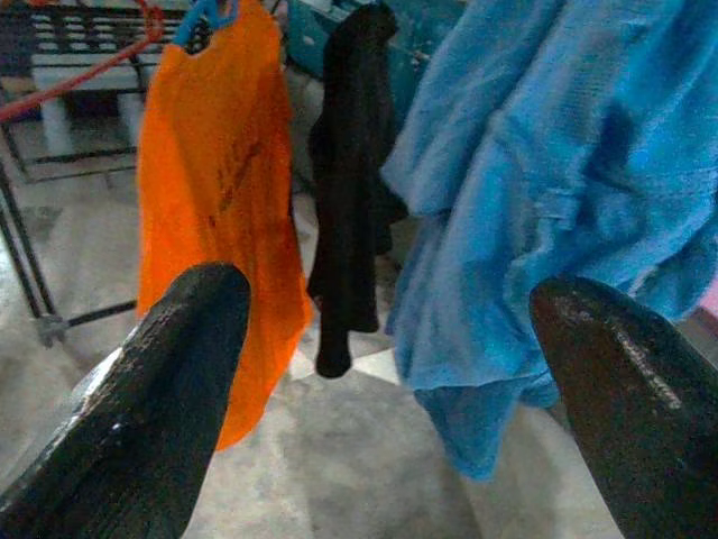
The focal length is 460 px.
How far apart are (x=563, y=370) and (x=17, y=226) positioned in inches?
39.56

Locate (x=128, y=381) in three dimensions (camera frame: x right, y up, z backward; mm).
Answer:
(-32, -15, -61)

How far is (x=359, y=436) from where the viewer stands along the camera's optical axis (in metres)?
0.90

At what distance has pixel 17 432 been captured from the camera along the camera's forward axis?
78.3 cm

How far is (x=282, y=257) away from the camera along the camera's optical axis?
24.32 inches

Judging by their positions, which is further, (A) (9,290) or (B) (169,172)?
(A) (9,290)

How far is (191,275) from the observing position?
9.0cm

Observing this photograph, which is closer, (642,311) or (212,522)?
(642,311)

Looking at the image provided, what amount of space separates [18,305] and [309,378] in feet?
2.08

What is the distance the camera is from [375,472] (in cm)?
85.0

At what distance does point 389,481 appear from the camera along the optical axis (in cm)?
84.3

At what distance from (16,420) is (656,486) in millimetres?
1006

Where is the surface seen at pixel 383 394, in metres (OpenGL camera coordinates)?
(0.045, -0.269, -0.975)

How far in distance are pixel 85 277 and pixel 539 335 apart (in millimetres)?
1165

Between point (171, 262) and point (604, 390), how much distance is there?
42.0cm

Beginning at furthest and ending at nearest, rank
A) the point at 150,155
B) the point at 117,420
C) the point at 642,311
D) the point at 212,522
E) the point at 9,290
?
the point at 9,290 > the point at 212,522 > the point at 150,155 > the point at 642,311 > the point at 117,420

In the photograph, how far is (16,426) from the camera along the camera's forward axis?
2.593 ft

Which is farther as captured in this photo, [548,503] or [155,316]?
[548,503]

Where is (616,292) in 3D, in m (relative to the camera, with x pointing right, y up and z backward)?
(0.048, -0.004, -0.086)

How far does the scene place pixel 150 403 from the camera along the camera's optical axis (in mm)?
60

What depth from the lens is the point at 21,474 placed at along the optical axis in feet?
0.17

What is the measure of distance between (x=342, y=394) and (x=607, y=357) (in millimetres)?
919

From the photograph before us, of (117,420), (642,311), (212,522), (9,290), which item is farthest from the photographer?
(9,290)
